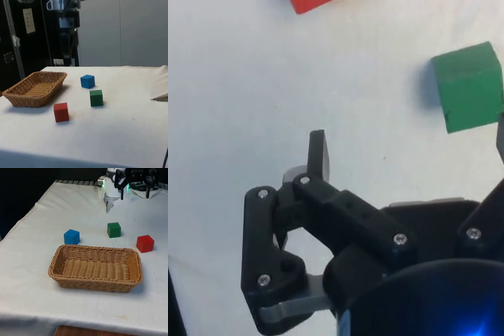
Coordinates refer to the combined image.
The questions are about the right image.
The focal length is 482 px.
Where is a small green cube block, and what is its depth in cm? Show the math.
Location: (468, 87)
Edges: (462, 49), (480, 126)
Apparent size = √((480 − 462)² + (126 − 49)²) = 79 px
Physical size ≈ 6.8 cm
Distance = focal length × physical size ÷ apparent size = 482 × 6.8 ÷ 79 = 41.5 cm
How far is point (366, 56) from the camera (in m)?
0.43
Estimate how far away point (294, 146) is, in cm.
49.3
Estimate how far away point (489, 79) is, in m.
0.39
